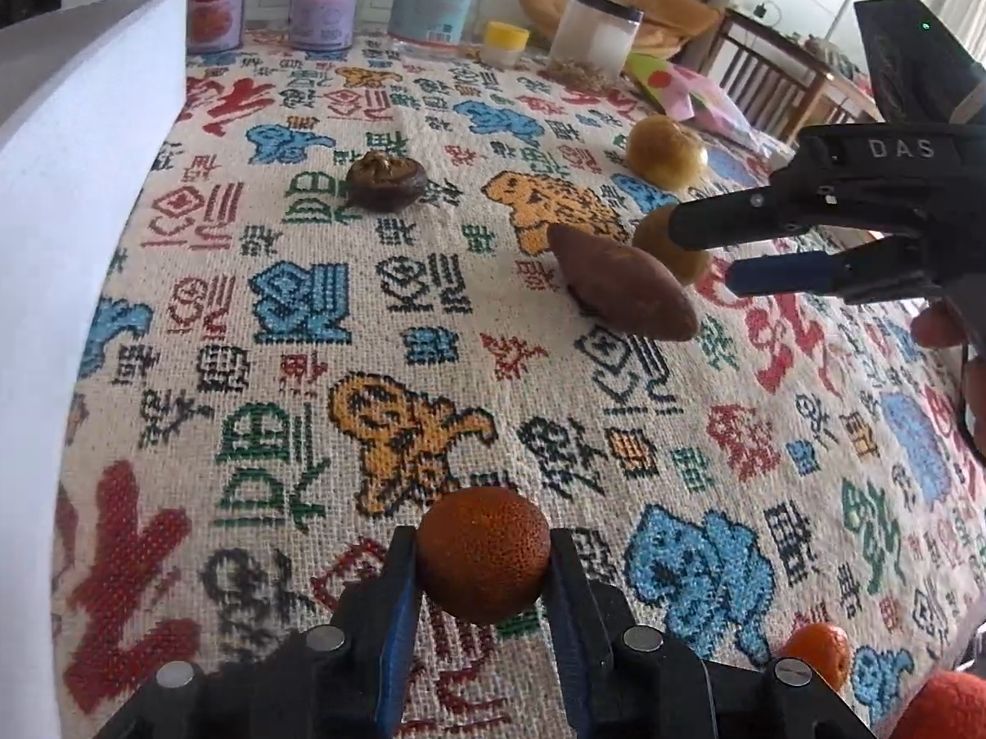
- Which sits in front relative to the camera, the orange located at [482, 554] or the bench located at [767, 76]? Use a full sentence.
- Of the orange located at [482, 554] and the bench located at [767, 76], the camera is closer to the orange.
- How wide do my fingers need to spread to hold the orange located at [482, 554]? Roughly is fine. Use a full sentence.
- Side to side, the width of the orange located at [482, 554] is about 1 inch.
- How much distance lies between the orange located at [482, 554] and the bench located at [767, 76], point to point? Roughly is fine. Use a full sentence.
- Measured point to point, the orange located at [482, 554] and the bench located at [767, 76] are 96 inches apart.
